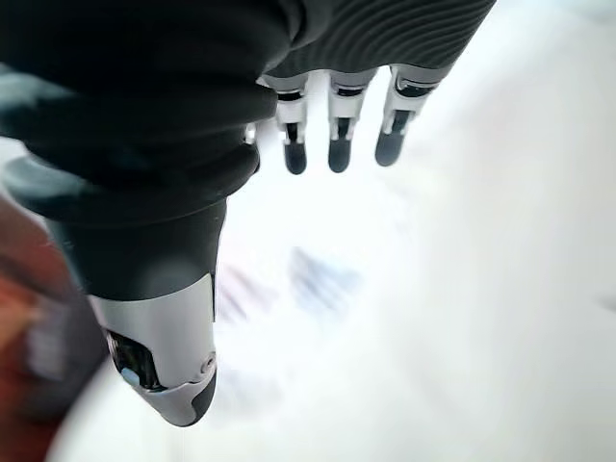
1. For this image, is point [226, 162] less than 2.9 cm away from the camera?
No
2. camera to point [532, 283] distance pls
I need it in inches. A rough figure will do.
8 in
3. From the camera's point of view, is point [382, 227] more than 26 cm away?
Yes
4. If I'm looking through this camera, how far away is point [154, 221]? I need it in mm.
58 mm
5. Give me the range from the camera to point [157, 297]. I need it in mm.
68 mm
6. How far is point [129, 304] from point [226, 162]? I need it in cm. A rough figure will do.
4 cm
